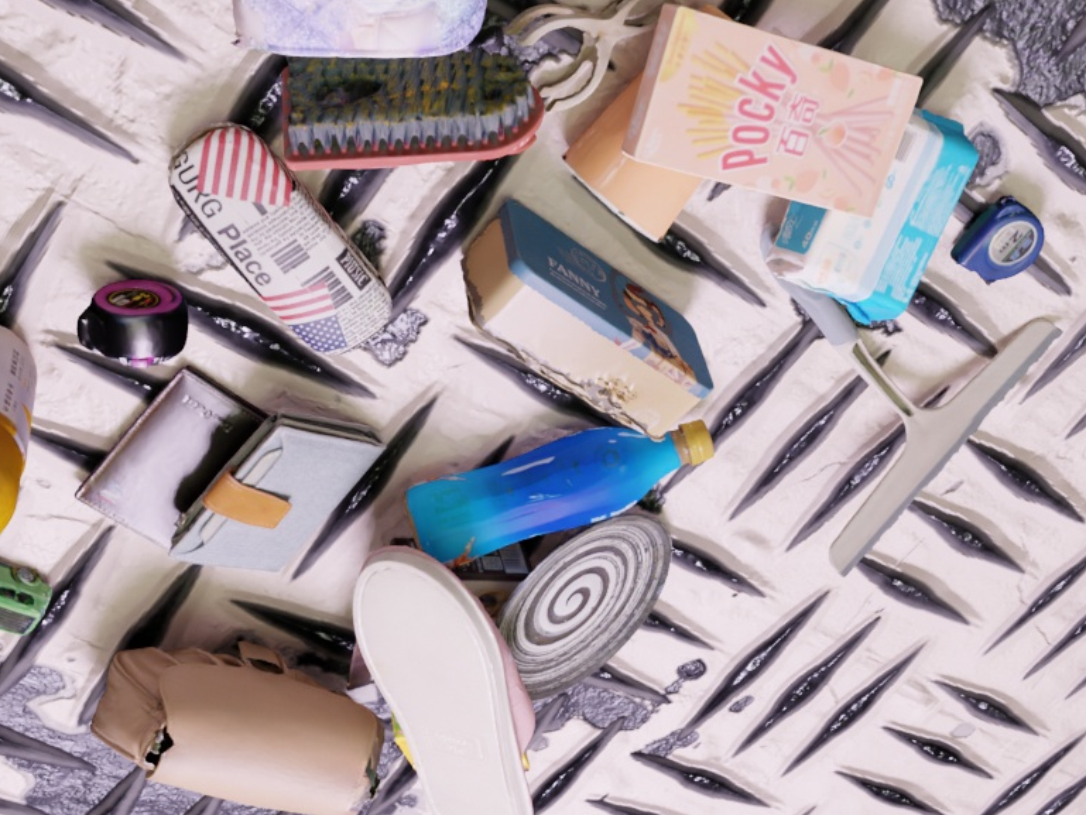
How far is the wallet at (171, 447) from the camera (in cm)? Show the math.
Edge pixels: (221, 386), (119, 524)
Real size ≈ 11.4 cm
Size in the image = √((221 - 119)² + (524 - 386)²) = 172 px
Focal length ≈ 1300 px
Distance = focal length × real size / size in the image = 1300 × 11.4 / 172 = 86.2 cm
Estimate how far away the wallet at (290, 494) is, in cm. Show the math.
Edge pixels: (171, 554), (384, 445)
Real size ≈ 16.0 cm
Size in the image = √((384 - 171)² + (554 - 445)²) = 239 px
Distance = focal length × real size / size in the image = 1300 × 16.0 / 239 = 87.0 cm
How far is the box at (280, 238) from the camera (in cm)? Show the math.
Edge pixels: (189, 140), (365, 342)
Real size ≈ 16.0 cm
Size in the image = √((365 - 189)² + (342 - 140)²) = 268 px
Distance = focal length × real size / size in the image = 1300 × 16.0 / 268 = 77.6 cm
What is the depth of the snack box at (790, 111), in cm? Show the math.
Edge pixels: (640, 79), (897, 153)
Real size ≈ 15.0 cm
Size in the image = √((897 - 640)² + (153 - 79)²) = 267 px
Distance = focal length × real size / size in the image = 1300 × 15.0 / 267 = 73.0 cm
